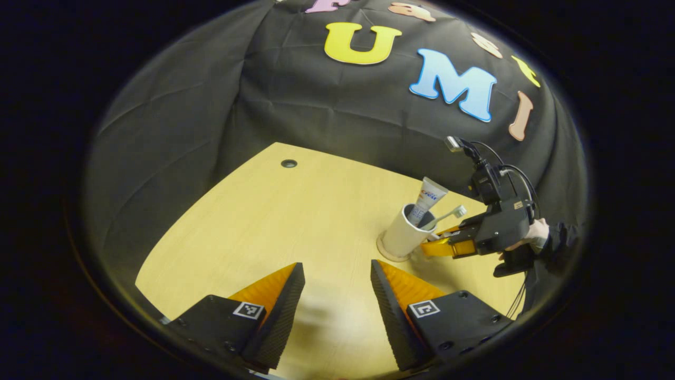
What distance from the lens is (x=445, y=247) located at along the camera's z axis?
0.265 meters

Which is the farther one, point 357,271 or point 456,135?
point 456,135

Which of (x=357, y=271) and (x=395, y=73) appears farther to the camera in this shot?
(x=395, y=73)

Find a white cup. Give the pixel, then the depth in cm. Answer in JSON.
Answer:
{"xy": [402, 238], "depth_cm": 33.0}

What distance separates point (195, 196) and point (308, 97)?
956mm

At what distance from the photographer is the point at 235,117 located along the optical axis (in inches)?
37.05

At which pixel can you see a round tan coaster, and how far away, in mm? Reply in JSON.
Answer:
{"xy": [389, 255], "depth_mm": 372}

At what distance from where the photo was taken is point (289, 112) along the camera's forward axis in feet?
2.743

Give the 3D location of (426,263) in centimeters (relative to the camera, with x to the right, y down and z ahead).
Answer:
(24.2, 22.0, 37.3)

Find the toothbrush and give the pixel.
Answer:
(445, 215)

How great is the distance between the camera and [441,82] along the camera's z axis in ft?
1.673

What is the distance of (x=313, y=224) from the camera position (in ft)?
1.413

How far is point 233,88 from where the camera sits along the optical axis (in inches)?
28.13

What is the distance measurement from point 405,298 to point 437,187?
0.811 feet

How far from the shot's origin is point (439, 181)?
2.551ft

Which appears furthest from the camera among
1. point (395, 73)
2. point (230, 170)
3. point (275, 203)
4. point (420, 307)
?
point (230, 170)

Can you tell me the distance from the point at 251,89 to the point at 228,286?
47.10 inches

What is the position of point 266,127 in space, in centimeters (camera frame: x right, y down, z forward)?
(-45.1, -46.5, 92.4)

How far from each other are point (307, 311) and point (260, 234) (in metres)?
0.235

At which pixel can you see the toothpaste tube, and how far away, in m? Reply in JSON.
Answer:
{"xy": [428, 199], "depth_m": 0.288}

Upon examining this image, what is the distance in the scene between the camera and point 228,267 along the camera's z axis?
27.6 cm

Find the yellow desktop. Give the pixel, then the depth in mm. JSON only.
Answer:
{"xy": [295, 221], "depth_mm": 426}
